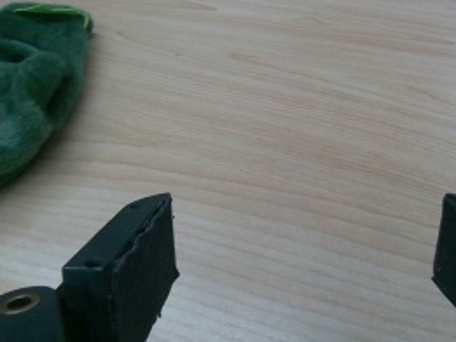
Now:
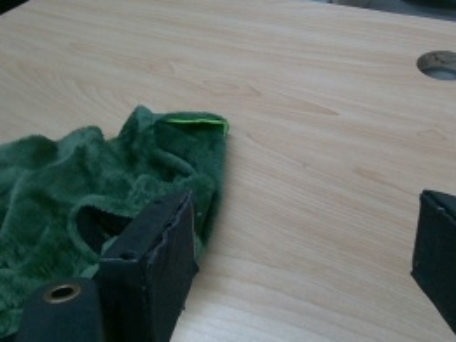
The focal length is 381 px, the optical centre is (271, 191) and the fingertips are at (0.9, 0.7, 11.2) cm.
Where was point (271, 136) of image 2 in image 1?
[143, 32]
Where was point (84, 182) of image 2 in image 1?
out of view
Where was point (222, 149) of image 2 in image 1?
[83, 40]
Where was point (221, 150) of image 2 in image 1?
[80, 40]
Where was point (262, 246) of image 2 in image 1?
[127, 129]
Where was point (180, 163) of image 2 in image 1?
[28, 48]
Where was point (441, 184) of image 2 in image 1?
[316, 60]
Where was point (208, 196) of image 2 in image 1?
[57, 75]
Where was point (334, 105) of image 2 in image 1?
[212, 2]
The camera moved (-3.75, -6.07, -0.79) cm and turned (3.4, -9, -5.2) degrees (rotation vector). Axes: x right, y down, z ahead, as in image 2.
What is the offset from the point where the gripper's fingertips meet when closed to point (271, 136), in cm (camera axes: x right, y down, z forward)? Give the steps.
Same point in image 1: (143, 32)
Lens distortion: small
Without the rotation = (143, 32) rotated by (-3.4, 9, 5.2) degrees = (222, 55)
Shift in y = 55 - 136 = -81 px
Pixels from centre = 55 - 191 = -136 px
Depth = (focal length * move down - pixels from centre * move ahead) / shift = (381 * (-6.07) - (-136) * (-0.79)) / (-81) = (-2312.67 - 107.44) / (-81) = -2420.11 / (-81) = 29.9 cm
Right of the camera = (x - centre x) * depth / focal length = (271 - 271) * 29.9 / 381 = 0.0 cm
Down from the camera = (y - centre y) * depth / focal length = (136 - 191) * 29.9 / 381 = -4.3 cm
Offset = (right, down, depth) - fingertips = (0.0, -4.3, 29.9) - (0.9, 0.7, 11.2) = (-0.9, -5.0, 18.7) cm
Would closing now pinch that exact spot? no
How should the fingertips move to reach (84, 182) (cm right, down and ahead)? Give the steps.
Same point in image 1: out of view, so can't triangulate
Estimated depth ~ 25.5 cm
Right of the camera = (x - centre x) * depth / focal length = (84 - 271) * 25.5 / 381 = -12.5 cm
Down from the camera = (y - centre y) * depth / focal length = (182 - 191) * 25.5 / 381 = -0.6 cm
Offset = (right, down, depth) - fingertips = (-12.5, -0.6, 25.5) - (0.9, 0.7, 11.2) = (-13.4, -1.3, 14.3) cm
Would closing now pinch that exact spot? no
